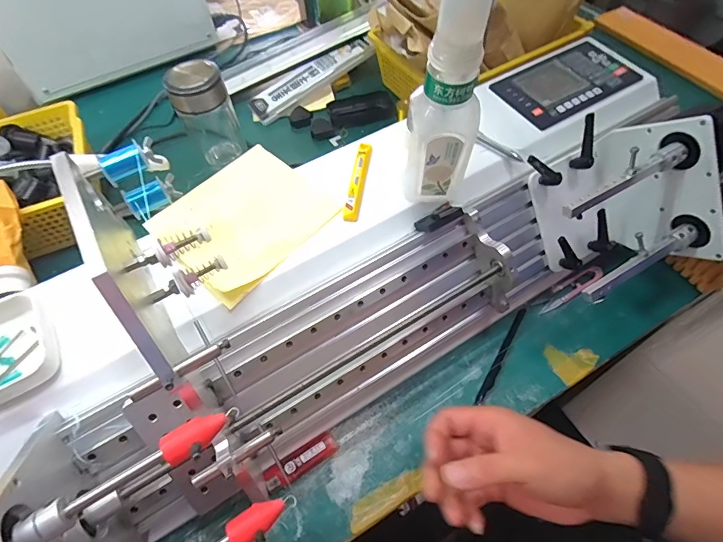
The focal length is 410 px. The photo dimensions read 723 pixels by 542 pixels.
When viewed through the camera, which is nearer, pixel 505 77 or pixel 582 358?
pixel 582 358

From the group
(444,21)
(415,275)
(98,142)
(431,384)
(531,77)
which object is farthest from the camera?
(98,142)

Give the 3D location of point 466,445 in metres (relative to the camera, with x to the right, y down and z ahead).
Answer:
(0.090, 0.150, 0.356)

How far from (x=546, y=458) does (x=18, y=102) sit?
98.9cm

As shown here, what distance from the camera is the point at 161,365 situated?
267mm

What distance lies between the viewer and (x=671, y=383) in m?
1.680

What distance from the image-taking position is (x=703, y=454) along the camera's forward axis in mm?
1710

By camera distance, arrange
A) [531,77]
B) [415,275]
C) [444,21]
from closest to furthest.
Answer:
[444,21] → [415,275] → [531,77]

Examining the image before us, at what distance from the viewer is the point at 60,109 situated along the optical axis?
0.622 m

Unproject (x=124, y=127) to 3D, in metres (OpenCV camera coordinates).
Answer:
(-0.416, -0.252, 0.728)

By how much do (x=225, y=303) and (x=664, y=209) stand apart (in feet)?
1.460

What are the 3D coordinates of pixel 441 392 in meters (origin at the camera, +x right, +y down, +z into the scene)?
(0.088, 0.133, 0.452)

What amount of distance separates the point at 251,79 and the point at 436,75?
1.763 feet

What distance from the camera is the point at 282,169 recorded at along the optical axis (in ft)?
1.465

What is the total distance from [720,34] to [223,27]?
218.0 centimetres

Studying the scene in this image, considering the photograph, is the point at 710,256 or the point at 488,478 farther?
the point at 710,256

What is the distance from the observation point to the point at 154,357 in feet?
0.868

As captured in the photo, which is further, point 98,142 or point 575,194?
point 98,142

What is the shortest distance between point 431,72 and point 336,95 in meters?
0.489

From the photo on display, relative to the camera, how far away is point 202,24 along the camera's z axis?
2.617 feet

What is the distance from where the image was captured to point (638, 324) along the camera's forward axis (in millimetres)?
493

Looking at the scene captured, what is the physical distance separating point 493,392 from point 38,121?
734 millimetres

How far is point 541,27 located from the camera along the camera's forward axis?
679 mm
